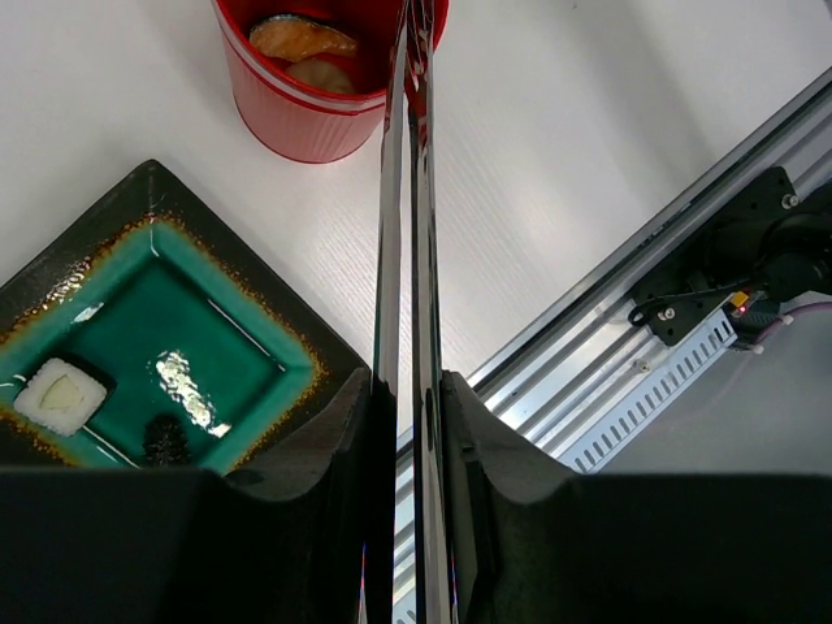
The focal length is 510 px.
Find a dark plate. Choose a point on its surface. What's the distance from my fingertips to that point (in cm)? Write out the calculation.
Where the fingertips would meet: pixel (411, 382), depth ≈ 14.9 cm
Dark plate: pixel (148, 295), depth ≈ 33.6 cm
Forward = object depth − fingertip depth = 33.6 − 14.9 = 18.7 cm
Right of the fingertips ≈ -17.8 cm
Down from the fingertips ≈ -3.3 cm
Total distance = √(forward² + right² + down²) = √(18.7² + (-17.8)² + (-3.3)²) = 26.0 cm
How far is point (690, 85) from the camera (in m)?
0.449
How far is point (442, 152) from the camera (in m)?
0.392
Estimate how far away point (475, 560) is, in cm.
6.3
